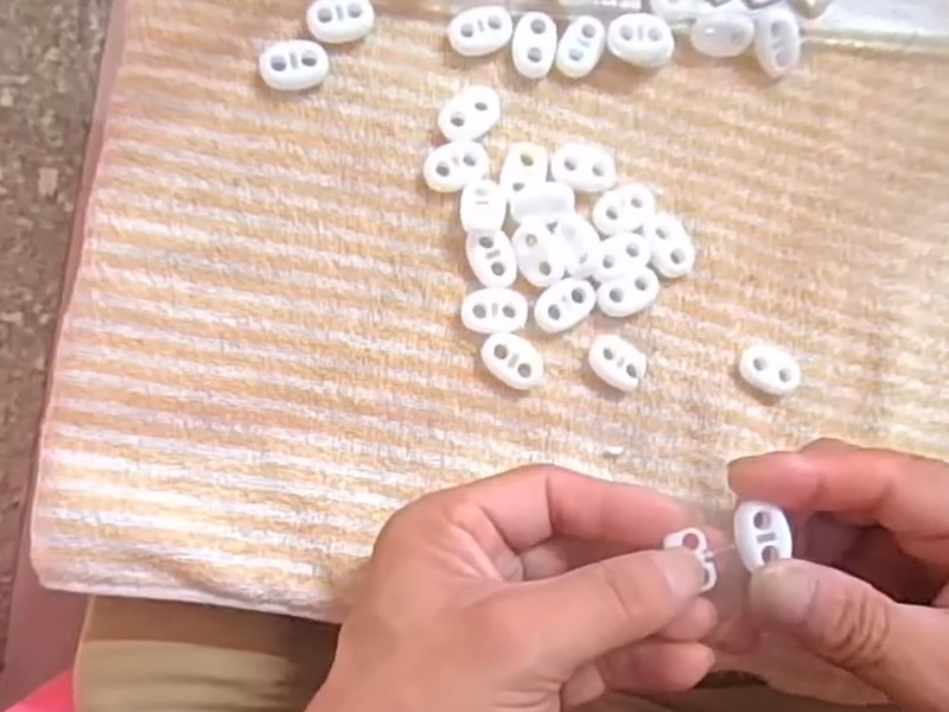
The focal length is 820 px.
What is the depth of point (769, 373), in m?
0.291
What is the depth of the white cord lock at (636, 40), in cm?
29.0
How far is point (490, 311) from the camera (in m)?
0.276
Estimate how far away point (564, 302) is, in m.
0.279
